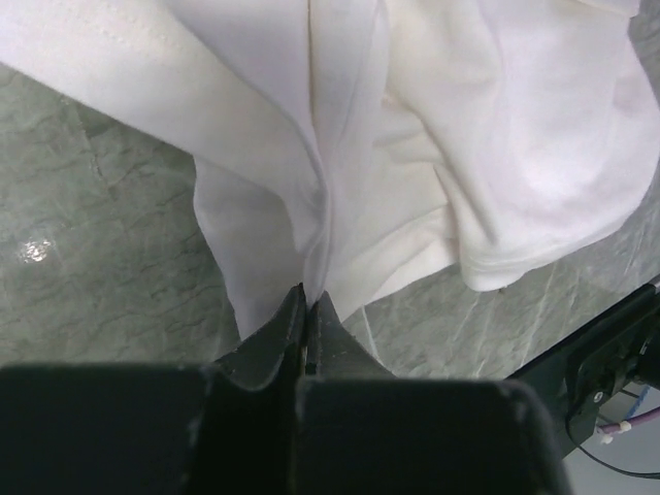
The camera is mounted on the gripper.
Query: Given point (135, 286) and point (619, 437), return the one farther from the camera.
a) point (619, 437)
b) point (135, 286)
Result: a) point (619, 437)
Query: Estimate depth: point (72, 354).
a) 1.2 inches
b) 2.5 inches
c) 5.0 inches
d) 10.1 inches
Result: c) 5.0 inches
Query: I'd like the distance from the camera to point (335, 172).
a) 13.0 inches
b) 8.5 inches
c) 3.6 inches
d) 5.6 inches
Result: d) 5.6 inches
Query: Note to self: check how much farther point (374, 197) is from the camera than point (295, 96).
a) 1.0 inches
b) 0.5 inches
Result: a) 1.0 inches
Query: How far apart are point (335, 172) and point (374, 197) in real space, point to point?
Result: 0.8 inches
